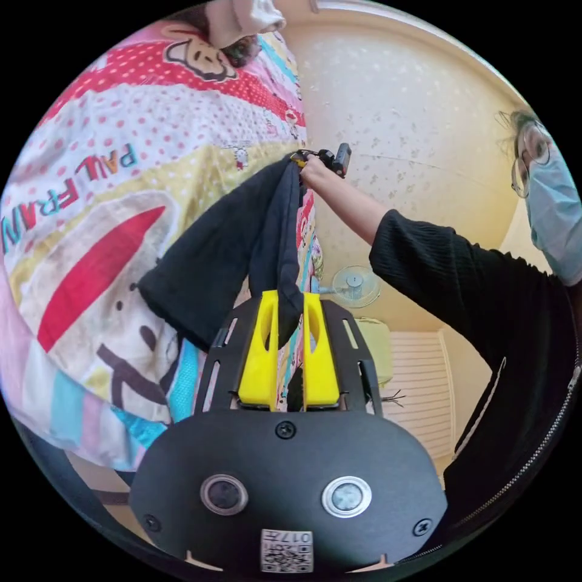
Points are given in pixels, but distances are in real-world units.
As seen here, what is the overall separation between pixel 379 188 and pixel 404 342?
272.2 centimetres

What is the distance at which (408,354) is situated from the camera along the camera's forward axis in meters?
2.611

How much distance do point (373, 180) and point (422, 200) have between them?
0.550 metres

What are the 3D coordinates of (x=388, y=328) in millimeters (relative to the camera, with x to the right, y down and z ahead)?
(1697, 551, 2734)

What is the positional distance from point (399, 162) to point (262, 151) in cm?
146.2

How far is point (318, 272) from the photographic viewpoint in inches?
72.68

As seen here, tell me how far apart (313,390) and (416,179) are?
6.251ft

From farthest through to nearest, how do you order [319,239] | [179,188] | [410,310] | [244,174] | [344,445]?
[410,310], [319,239], [244,174], [179,188], [344,445]

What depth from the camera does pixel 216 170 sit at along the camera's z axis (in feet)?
0.696

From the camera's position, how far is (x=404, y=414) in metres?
2.013

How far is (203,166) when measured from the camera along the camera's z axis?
7.03 inches

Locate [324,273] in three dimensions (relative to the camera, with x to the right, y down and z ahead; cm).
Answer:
(41.5, -30.4, 218.4)

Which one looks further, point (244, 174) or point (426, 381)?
point (426, 381)

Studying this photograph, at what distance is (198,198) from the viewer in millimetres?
189

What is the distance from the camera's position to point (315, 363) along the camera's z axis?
75 mm

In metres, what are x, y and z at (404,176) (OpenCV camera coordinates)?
(1.013, -1.094, 1.124)

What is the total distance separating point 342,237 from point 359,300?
2.345ft

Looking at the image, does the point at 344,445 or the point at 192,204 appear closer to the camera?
the point at 344,445

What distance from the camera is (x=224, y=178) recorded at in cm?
23.8

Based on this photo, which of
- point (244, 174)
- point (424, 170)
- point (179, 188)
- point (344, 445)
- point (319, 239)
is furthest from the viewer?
point (319, 239)

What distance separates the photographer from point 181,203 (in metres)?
0.160

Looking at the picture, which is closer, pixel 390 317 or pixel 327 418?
pixel 327 418

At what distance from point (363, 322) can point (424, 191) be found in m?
2.146
